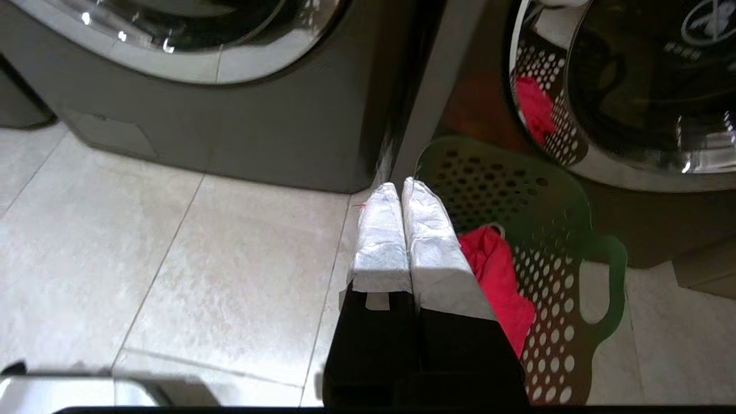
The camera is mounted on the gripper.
more distant of pixel 24,302 / pixel 691,140:
pixel 24,302
pixel 299,305 depth (from camera):
77.0 centimetres
deeper of pixel 582,79 and pixel 432,146:
pixel 432,146
pixel 366,41 camera distance:
52.3 centimetres
